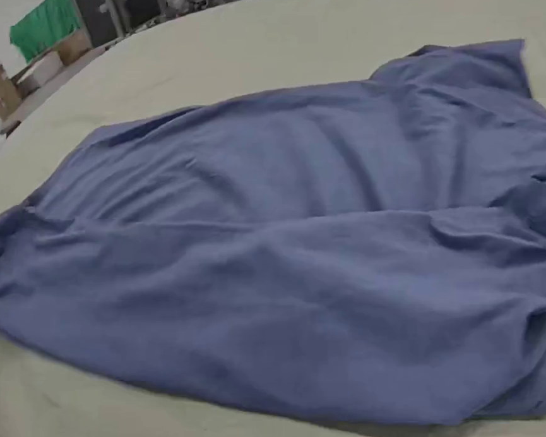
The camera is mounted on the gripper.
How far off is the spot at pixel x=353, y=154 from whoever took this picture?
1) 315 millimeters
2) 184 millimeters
1
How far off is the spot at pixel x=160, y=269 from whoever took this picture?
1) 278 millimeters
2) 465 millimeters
1
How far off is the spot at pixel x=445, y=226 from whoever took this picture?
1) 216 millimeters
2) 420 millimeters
1
